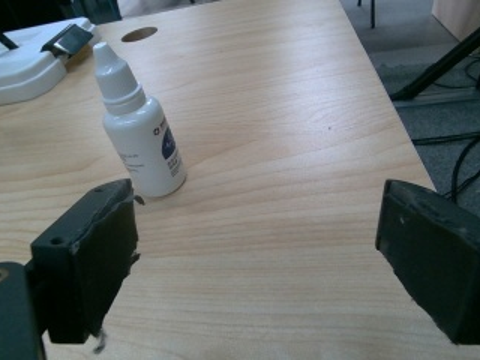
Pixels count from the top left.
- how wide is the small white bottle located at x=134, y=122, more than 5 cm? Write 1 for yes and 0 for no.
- 0
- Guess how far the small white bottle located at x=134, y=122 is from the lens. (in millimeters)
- 155 mm
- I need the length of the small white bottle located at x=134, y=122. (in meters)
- 0.082 m
